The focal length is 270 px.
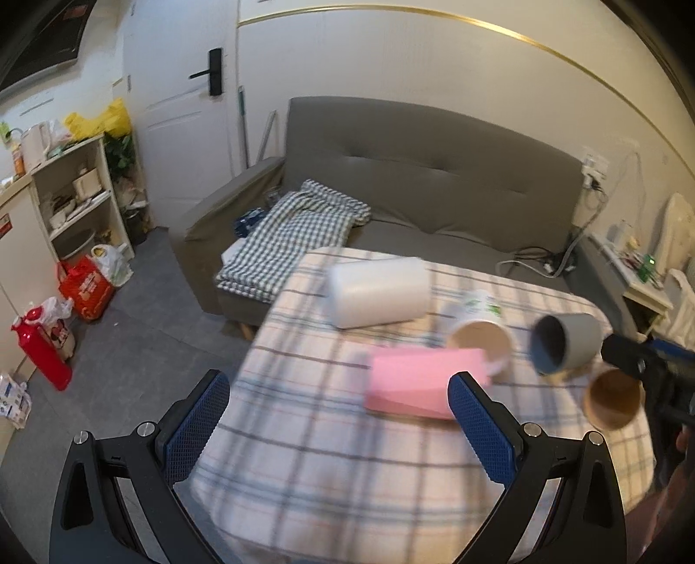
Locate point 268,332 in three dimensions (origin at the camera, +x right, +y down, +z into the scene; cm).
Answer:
(-7.4, 3.8, 27.7)

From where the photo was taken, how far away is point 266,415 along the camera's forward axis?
20.9 cm

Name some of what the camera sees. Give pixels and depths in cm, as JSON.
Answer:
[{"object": "door", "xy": [183, 109], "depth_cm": 93.5}]

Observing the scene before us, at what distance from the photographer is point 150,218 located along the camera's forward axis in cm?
146.9

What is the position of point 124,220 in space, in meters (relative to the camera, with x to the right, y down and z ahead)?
(-1.356, -0.489, 1.249)

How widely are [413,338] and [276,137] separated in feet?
3.427

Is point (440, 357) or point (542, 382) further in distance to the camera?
point (542, 382)

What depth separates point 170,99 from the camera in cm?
89.7

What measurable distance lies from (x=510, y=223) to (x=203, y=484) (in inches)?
41.06

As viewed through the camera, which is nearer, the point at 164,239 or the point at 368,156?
the point at 368,156

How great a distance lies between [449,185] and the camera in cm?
79.3

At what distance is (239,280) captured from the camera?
2.048 feet

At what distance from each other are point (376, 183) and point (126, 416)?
3.871 ft

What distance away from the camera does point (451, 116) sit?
671mm

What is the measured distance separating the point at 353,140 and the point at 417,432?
89.5 cm

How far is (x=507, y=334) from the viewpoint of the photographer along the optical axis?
20.5cm

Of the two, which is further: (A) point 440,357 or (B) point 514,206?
(B) point 514,206

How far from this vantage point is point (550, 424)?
192 millimetres
